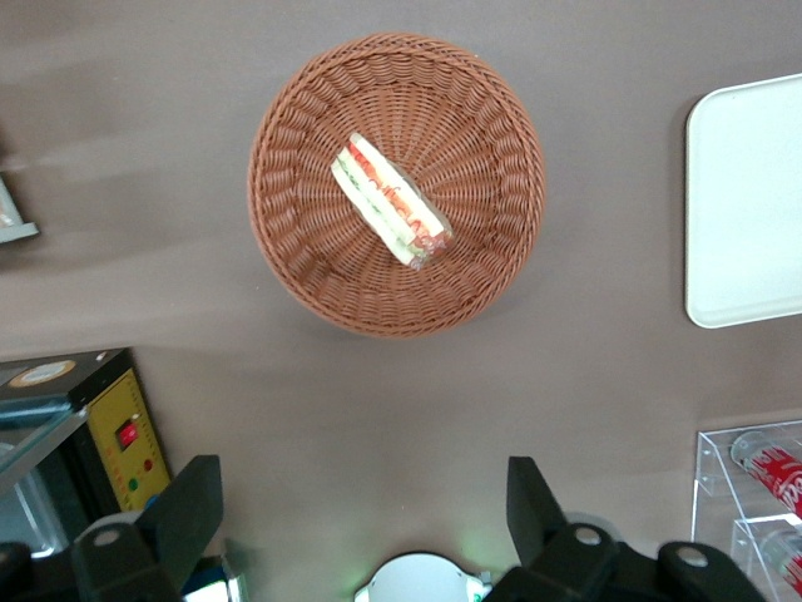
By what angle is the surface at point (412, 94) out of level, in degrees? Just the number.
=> 3
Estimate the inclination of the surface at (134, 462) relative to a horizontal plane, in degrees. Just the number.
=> 89
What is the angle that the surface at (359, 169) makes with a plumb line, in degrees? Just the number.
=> 42
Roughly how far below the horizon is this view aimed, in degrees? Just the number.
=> 72
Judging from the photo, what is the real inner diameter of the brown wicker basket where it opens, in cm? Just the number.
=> 27.3
